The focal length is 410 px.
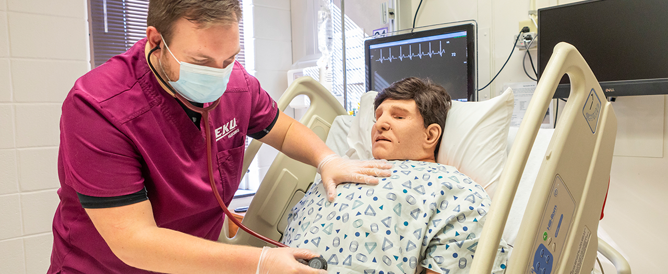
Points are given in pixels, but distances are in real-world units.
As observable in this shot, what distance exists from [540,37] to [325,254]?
1469mm

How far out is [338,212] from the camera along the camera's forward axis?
1.18m

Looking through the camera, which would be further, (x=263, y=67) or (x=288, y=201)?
(x=263, y=67)

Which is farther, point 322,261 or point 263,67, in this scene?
point 263,67

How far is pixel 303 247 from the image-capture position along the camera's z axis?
3.86ft

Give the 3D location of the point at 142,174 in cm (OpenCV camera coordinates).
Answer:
(-51, 10, 107)

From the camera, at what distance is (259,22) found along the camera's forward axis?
3361 millimetres

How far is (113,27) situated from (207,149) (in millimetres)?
2252

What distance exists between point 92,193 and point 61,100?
5.90 ft

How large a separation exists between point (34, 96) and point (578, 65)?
2592mm

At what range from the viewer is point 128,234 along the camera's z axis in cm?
92

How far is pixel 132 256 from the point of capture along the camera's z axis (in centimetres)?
94

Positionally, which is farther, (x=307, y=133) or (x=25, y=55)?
(x=25, y=55)

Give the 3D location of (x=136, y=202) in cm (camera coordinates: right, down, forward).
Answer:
(-46, 15, 95)

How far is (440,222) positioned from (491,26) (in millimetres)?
1469

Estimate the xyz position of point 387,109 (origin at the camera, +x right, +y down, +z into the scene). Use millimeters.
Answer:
(193, -100, 1462)

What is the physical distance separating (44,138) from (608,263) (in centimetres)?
303

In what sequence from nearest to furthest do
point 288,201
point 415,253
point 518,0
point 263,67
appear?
point 415,253 → point 288,201 → point 518,0 → point 263,67

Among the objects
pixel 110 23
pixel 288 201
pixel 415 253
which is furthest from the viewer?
pixel 110 23

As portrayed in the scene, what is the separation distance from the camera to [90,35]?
2.74m

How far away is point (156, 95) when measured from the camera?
108 cm

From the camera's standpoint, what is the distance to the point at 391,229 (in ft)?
3.67

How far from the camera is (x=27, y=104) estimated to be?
88.1 inches
